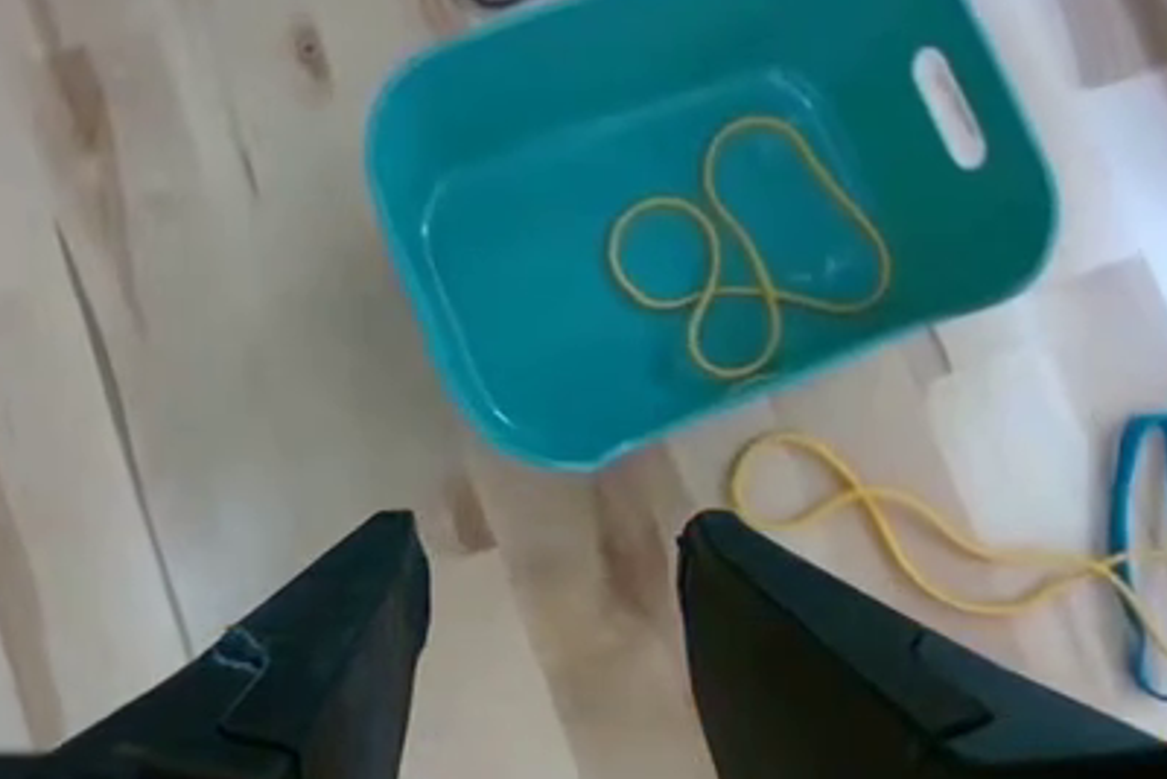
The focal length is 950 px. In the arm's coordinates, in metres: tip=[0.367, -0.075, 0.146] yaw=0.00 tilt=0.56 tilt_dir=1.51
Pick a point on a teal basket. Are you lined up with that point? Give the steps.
Teal basket: at (549, 121)
Spot straight below the gripper: (493, 576)
Gap right in the image ≈ 0.015 m
Gap up in the image ≈ 0.125 m
Image right, in the arm's axes = (cos(yaw), sin(yaw)) = (cos(0.00), sin(0.00)) = (1.000, 0.000)
Image up, in the arm's axes = (-sin(yaw), cos(yaw)) = (0.000, 1.000)
Move = gap right × image right + gap up × image up = 0.015 × (1.000, 0.000) + 0.125 × (0.000, 1.000) = (0.015, 0.125) m
Target = tip + move = (0.367, -0.075) + (0.015, 0.125) = (0.382, 0.050) m
Distance to move = √(0.015² + 0.125²) = 0.126 m
Lined up (within 0.02 m)? 0.126 ≥ 0.02, so no
